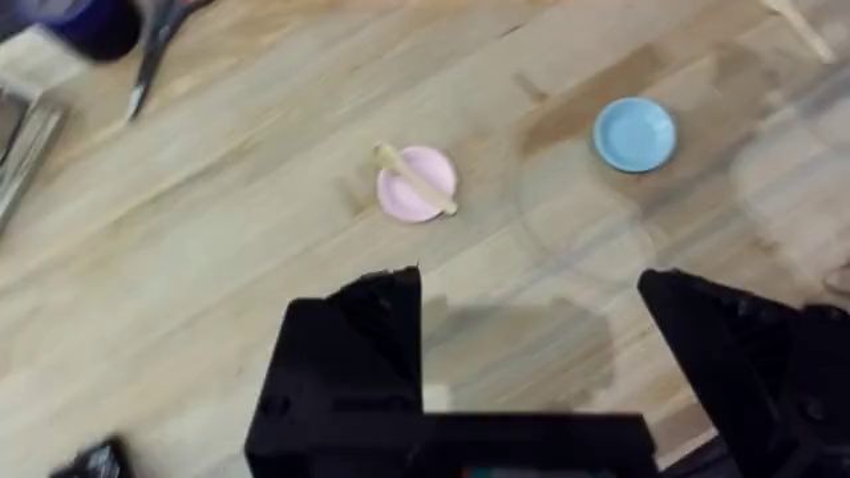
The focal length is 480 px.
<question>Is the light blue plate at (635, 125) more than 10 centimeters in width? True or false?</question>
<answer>False.</answer>
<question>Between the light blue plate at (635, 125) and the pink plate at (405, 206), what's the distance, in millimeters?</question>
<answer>251</answer>
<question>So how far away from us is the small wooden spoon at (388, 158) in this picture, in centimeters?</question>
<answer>50.8</answer>
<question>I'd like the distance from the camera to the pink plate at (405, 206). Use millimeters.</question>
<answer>497</answer>
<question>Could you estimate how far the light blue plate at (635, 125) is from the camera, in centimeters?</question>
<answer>49.8</answer>
